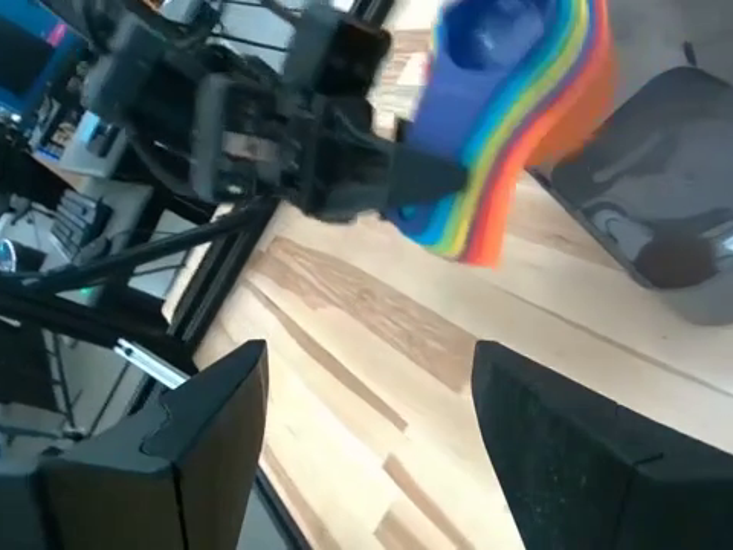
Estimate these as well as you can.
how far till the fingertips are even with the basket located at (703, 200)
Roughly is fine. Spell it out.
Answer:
twenty-two centimetres
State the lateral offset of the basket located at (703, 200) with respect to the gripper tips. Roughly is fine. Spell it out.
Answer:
twenty-three centimetres to the right
